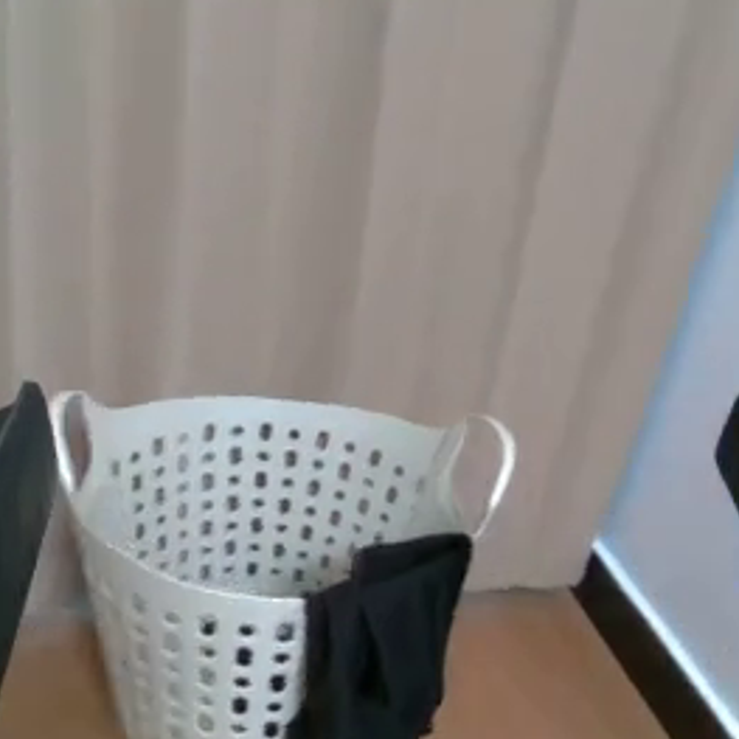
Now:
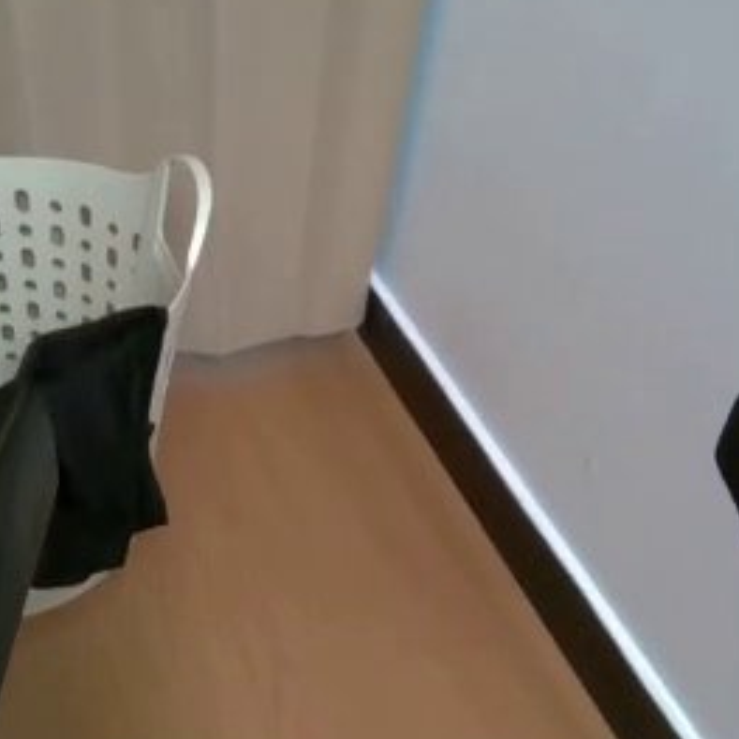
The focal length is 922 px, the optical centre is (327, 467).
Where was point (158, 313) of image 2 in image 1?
[463, 540]
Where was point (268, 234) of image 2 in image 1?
[514, 493]
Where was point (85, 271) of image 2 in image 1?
[363, 504]
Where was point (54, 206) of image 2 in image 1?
[349, 447]
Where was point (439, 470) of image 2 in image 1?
[656, 731]
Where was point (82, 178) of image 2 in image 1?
[379, 427]
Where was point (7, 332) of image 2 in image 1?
[278, 550]
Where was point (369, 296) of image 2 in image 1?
[591, 560]
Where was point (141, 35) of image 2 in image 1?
[450, 322]
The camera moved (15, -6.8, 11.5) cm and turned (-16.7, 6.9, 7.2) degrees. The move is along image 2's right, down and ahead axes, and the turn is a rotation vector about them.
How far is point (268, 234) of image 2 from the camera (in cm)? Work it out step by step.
Match in image 1: (514, 493)
Lens distortion: small
Without the rotation = (514, 493) rotated by (16.7, -6.9, -7.2) degrees = (390, 203)
Parallax in x = 390 - 268 = 122 px
Pixels from centre = 390 - 327 = 63 px
Depth = (focal length · move right - pixels from centre · move ahead) / parallax = (922 · 15 - 63 · 11.5) / 122 = (13830 - 724.5) / 122 = 13105.5 / 122 = 107.4 cm
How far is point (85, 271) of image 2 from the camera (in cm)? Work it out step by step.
Match in image 1: (363, 504)
Lens distortion: small
Without the rotation = (363, 504) rotated by (16.7, -6.9, -7.2) degrees = (238, 233)
Parallax in x = 238 - 85 = 153 px
Pixels from centre = 238 - 327 = -89 px
Depth = (focal length · move right - pixels from centre · move ahead) / parallax = (922 · 15 - (-89) · 11.5) / 153 = (13830 - (-1023.5)) / 153 = 14853.5 / 153 = 97.1 cm
